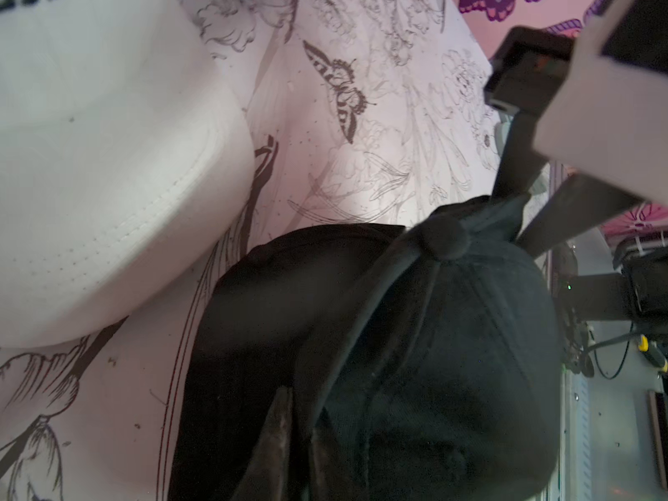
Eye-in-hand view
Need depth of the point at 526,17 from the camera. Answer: 49.5 cm
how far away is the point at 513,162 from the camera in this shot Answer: 14.1 cm
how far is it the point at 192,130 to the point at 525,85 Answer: 15.8 cm
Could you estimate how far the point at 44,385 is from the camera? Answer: 10.5 cm
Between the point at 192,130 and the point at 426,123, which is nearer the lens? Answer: the point at 192,130
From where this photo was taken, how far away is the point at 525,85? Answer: 13.2 cm
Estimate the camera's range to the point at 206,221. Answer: 13.7 cm
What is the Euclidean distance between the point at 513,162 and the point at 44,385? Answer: 22.6 cm
